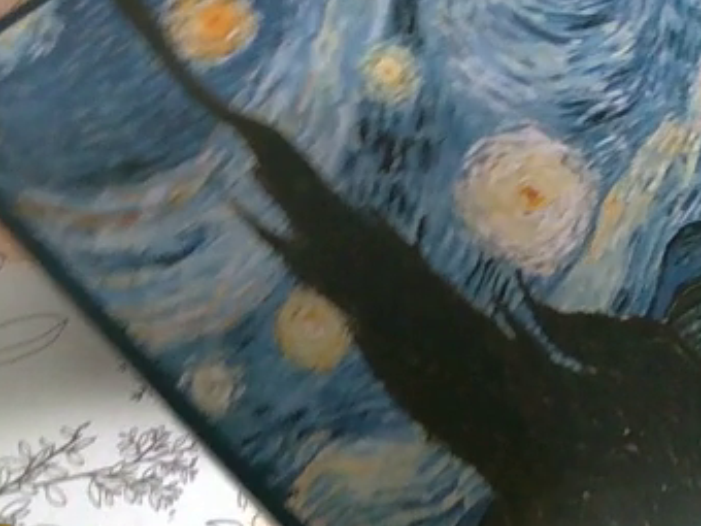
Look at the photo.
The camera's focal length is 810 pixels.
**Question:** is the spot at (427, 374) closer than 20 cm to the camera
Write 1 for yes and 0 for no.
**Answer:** 1

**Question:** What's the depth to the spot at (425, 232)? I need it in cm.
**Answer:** 12.0 cm.

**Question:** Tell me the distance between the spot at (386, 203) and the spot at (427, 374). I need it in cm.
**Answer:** 2.6 cm.

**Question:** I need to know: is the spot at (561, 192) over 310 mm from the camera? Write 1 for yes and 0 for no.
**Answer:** 0

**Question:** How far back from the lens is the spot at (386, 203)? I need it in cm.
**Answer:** 12.0 cm.

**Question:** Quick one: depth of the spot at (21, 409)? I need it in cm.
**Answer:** 17.5 cm.

